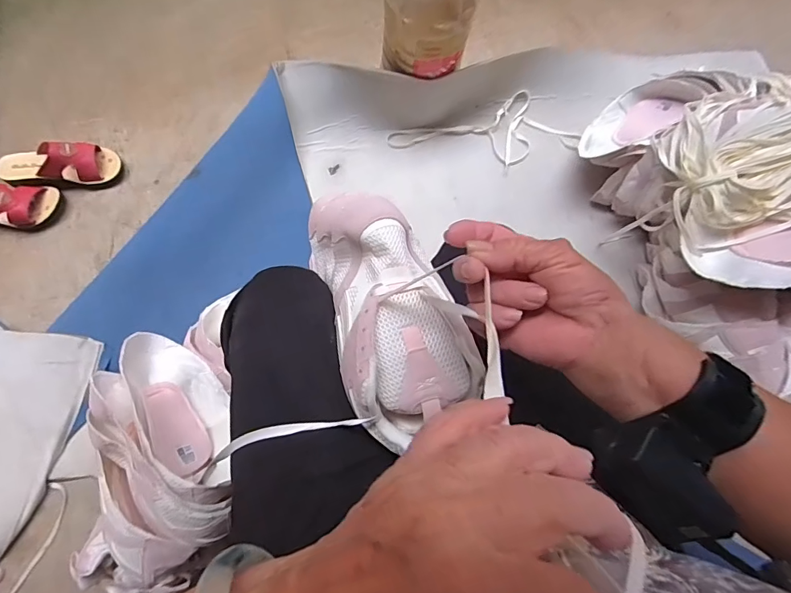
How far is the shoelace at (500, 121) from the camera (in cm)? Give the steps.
Edges: (388, 143), (580, 133)
Actual size: about 39.3 cm
Size in the image = sqrt((580 - 388)^2 + (143 - 133)^2) = 192 px
Focal length: about 440 px
Depth = focal length * actual size / size in the image = 440 * 39.3 / 192 = 90.1 cm
